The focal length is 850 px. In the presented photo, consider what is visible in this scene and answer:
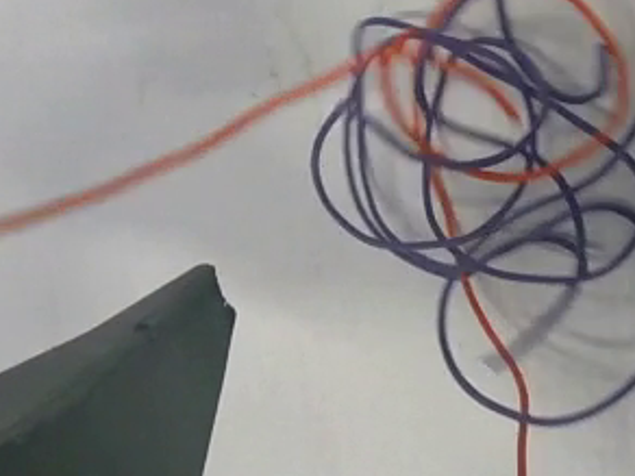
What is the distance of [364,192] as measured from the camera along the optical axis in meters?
0.227

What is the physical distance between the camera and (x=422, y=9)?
0.196 meters

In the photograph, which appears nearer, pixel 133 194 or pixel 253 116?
pixel 253 116

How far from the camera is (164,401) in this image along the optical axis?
11.9 cm

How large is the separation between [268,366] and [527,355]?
109 mm

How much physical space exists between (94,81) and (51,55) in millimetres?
36

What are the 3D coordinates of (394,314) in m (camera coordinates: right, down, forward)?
(0.021, 0.020, 0.228)

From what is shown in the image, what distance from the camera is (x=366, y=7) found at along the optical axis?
0.692ft

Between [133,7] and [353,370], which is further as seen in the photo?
[133,7]

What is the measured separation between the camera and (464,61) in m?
0.190

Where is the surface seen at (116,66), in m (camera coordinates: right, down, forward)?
(-0.072, -0.063, 0.318)

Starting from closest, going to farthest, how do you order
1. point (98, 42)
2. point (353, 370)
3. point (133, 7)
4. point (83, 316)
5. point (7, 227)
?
point (353, 370) → point (133, 7) → point (98, 42) → point (83, 316) → point (7, 227)

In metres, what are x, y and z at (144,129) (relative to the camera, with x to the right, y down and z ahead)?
(-0.060, -0.039, 0.312)

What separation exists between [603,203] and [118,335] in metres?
0.102

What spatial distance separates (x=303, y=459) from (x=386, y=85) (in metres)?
0.128

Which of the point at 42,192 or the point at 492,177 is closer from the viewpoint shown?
the point at 492,177

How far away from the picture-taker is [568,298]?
0.181 m

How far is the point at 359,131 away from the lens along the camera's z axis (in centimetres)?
22.3

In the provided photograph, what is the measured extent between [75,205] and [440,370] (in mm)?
207

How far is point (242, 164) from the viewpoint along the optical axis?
268mm

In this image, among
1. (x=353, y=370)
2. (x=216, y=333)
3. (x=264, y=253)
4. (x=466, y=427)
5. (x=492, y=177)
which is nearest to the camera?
(x=216, y=333)

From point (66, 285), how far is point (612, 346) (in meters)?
0.279

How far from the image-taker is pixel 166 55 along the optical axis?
0.950 ft
